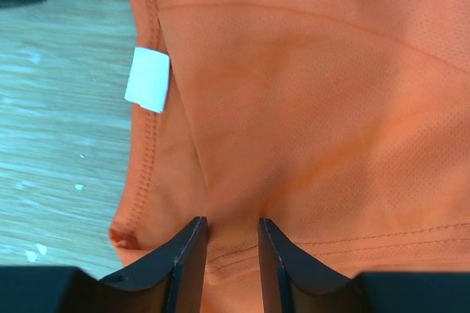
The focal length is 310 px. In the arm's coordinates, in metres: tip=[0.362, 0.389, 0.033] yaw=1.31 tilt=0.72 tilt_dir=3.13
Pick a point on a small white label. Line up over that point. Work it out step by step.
Small white label: at (148, 78)
Going straight down, the gripper lands at: (230, 227)
Error right in the picture ≈ -0.040 m
Error up in the picture ≈ 0.070 m
Picture right, in the arm's axes = (cos(yaw), sin(yaw)) = (cos(1.31), sin(1.31)) = (0.258, 0.966)
Picture up, in the arm's axes = (-sin(yaw), cos(yaw)) = (-0.966, 0.258)
Move = error right * picture right + error up * picture up = -0.040 * (0.258, 0.966) + 0.070 * (-0.966, 0.258) = (-0.078, -0.021) m
Target = tip + move = (0.362, 0.389) + (-0.078, -0.021) = (0.284, 0.368) m
Length of the move = sqrt((-0.078)^2 + (-0.021)^2) = 0.081 m
Lined up before the move (within 0.02 m)? 0.081 >= 0.02, so no
